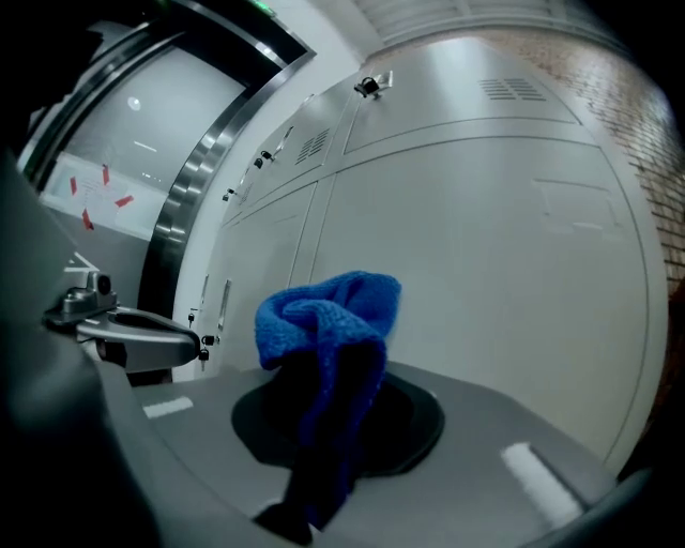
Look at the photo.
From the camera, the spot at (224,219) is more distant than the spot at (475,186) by 0.447m.
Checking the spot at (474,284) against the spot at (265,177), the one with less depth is the spot at (474,284).
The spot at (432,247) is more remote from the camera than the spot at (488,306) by 0.026m.
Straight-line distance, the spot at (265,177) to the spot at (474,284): 0.444m.
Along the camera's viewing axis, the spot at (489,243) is 0.074m out.
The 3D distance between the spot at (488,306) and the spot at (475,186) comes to 0.079m.
